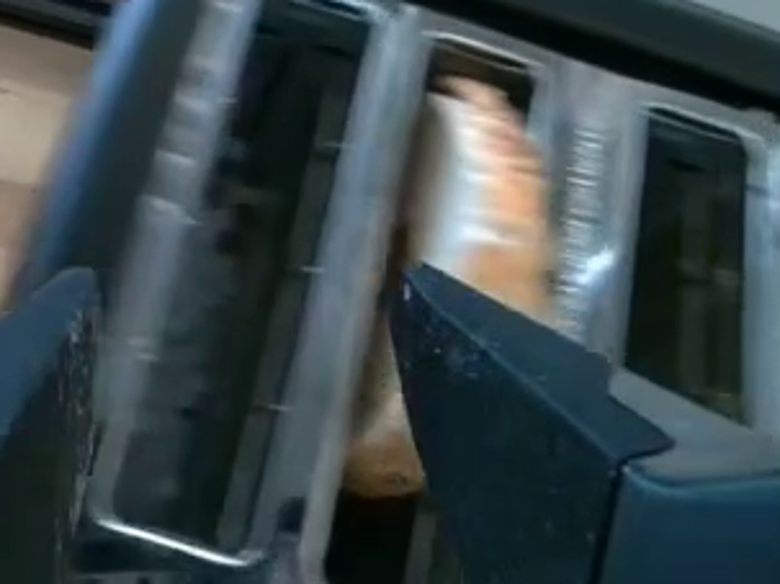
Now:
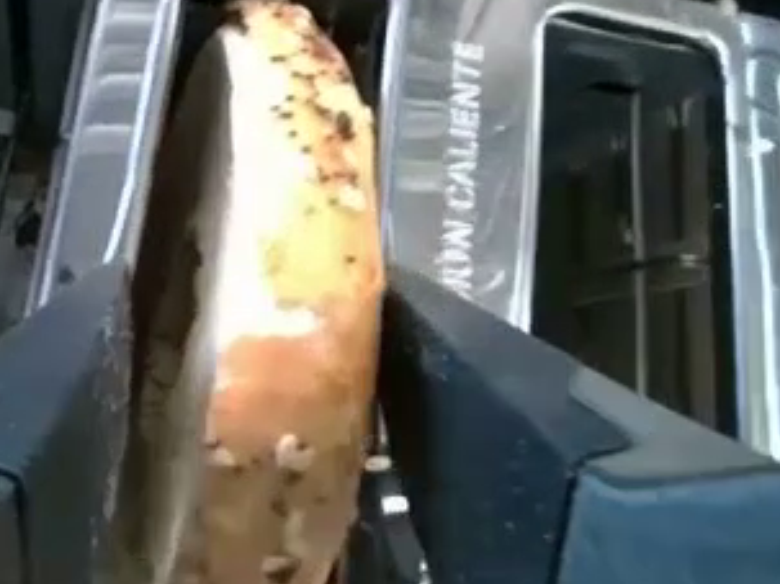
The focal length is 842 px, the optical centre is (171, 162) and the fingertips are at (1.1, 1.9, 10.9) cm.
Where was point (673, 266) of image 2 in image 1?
[711, 286]
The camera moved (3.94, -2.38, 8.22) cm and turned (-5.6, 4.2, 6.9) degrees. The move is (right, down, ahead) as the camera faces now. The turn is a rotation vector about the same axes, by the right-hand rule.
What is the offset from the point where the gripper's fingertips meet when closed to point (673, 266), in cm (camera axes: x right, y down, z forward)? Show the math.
Match in image 1: (711, 286)
Lens distortion: small
Without the rotation = (711, 286) rotated by (5.6, -4.2, -6.9) degrees = (630, 141)
Parallax in y = 141 - 266 = -125 px
Pixels from centre = 141 - 162 = -21 px
Depth = (focal length * move down - pixels from centre * move ahead) / parallax = (842 * (-2.38) - (-21) * 8.22) / (-125) = (-2003.96 - (-172.62)) / (-125) = -1831.34 / (-125) = 14.7 cm
Right of the camera = (x - centre x) * depth / focal length = (673 - 171) * 14.7 / 842 = 8.8 cm
Down from the camera = (y - centre y) * depth / focal length = (266 - 162) * 14.7 / 842 = 1.8 cm
Offset = (right, down, depth) - fingertips = (8.8, 1.8, 14.7) - (1.1, 1.9, 10.9) = (7.7, -0.1, 3.8) cm
Between the fingers? no
